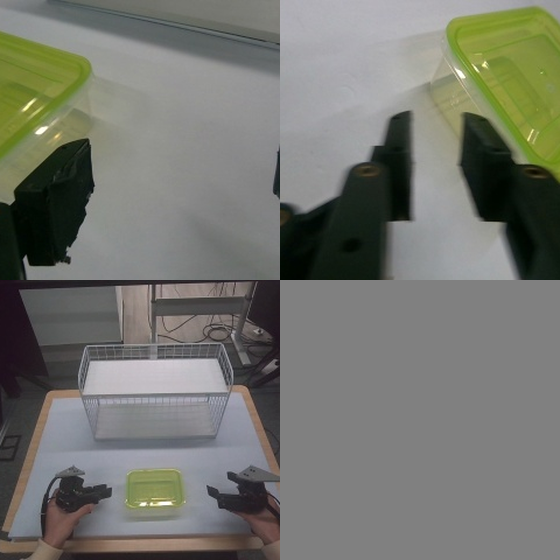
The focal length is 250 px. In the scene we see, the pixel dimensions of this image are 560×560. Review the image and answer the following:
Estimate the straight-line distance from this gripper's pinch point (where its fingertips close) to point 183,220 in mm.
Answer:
58

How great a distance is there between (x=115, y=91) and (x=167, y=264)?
15.4 cm

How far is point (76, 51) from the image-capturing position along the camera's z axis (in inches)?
11.44

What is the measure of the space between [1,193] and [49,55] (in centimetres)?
10.6

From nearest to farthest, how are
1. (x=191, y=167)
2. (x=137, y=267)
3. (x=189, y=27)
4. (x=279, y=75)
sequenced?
(x=137, y=267), (x=191, y=167), (x=279, y=75), (x=189, y=27)

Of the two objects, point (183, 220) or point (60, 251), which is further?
point (183, 220)

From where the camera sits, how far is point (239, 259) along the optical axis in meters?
0.131

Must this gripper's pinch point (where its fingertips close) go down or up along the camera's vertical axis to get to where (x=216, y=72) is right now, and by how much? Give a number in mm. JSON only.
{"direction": "up", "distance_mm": 68}

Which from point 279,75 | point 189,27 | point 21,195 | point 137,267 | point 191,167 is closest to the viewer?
point 21,195

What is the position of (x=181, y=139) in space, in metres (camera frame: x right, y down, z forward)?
(0.031, 0.000, 0.188)

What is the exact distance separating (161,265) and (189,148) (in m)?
0.080

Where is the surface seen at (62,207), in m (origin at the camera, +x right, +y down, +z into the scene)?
(-0.022, 0.019, 0.073)

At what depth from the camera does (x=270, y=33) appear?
228 mm

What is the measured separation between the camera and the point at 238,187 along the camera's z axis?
0.513ft

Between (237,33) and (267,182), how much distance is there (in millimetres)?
165

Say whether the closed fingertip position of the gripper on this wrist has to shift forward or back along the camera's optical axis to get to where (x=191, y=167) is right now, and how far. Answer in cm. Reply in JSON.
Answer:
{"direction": "forward", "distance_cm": 6.1}

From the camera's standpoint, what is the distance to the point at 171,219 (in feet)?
0.500

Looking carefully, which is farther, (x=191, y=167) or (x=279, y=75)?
(x=279, y=75)

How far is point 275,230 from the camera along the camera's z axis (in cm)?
13.6

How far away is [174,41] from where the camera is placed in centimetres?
26.8

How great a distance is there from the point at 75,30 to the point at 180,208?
265 mm

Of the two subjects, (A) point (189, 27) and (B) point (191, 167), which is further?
(A) point (189, 27)

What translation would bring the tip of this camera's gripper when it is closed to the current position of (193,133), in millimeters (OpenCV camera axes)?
(22, -11, 78)

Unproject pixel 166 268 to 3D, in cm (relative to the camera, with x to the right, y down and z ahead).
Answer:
(1.5, 7.0, 13.6)

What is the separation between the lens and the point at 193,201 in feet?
0.514

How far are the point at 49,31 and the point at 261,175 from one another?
1.001 feet

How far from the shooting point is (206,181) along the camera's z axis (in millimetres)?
164
